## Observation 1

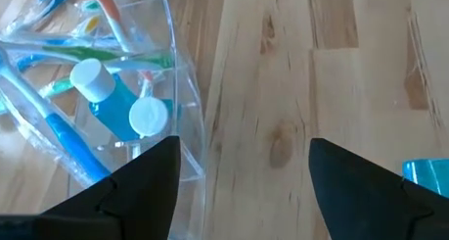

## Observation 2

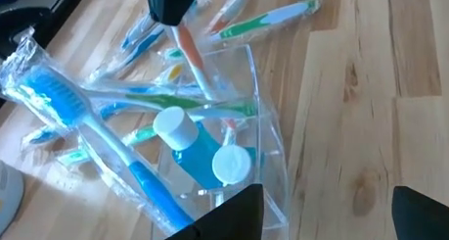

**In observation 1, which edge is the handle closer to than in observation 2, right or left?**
Left.

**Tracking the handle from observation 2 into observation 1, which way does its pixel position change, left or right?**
Left.

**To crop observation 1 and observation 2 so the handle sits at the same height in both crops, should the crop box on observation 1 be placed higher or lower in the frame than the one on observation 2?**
Higher.

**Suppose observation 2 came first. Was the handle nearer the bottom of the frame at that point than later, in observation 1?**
Yes.

